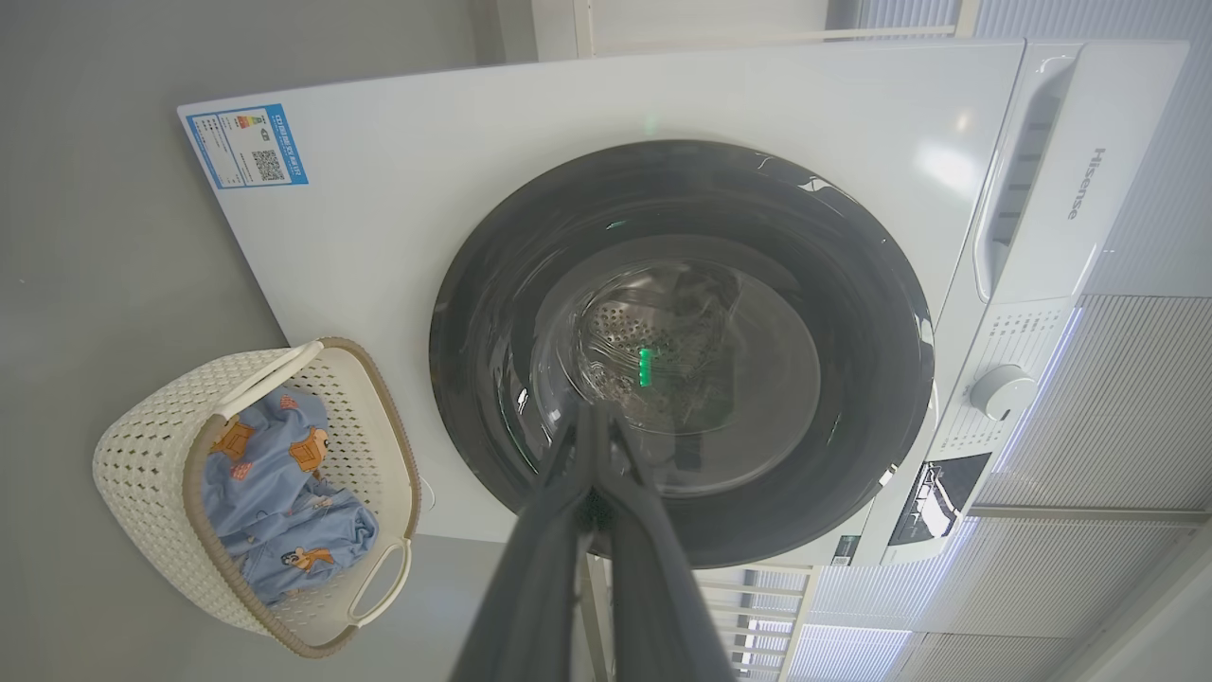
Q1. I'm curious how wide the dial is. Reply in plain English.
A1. About 5.1 cm, judging by the image.

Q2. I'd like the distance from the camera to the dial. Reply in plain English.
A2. That's 41.5 cm.

